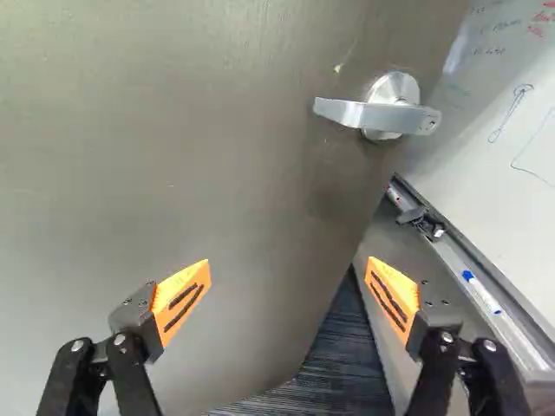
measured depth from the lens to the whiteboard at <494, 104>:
0.560 metres.
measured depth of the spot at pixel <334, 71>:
0.255 metres.
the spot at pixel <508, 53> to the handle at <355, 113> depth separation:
0.302 metres.
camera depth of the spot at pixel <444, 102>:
0.774 metres.
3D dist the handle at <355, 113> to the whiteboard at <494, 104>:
0.653 metres.
